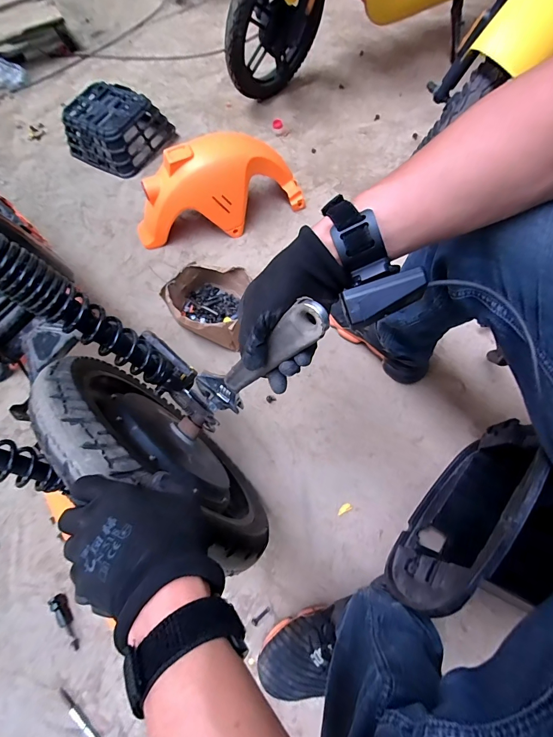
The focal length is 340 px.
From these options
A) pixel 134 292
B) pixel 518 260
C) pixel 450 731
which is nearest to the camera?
pixel 450 731

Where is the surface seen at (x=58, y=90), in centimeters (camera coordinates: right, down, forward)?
(-86.6, -110.1, 135.4)

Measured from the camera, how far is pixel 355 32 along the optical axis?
4.509 ft

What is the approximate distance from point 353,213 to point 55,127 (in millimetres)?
1518

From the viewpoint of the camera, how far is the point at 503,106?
229 mm

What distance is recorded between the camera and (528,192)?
0.251 m

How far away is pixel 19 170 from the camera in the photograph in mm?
1159

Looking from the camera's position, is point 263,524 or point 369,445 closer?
point 263,524

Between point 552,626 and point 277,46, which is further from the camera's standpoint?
point 277,46

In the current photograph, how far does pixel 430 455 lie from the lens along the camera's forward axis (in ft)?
2.151

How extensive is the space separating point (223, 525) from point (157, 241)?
0.797m

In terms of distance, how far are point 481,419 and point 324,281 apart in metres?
0.556

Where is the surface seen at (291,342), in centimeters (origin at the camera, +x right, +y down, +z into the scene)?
(1.3, -2.3, 30.0)

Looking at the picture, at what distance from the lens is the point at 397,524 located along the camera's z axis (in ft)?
1.992

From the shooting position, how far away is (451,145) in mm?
248

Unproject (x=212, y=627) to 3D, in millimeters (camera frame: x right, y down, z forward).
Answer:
(-35, 142, 187)

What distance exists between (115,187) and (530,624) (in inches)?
51.82

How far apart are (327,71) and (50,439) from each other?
156.5 centimetres

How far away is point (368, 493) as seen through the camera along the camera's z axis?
633mm

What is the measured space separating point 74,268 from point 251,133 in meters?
0.737

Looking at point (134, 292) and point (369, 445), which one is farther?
point (134, 292)

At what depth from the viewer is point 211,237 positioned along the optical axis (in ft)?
3.097

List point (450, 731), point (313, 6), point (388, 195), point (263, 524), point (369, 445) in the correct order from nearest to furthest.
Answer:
point (450, 731) < point (388, 195) < point (263, 524) < point (369, 445) < point (313, 6)
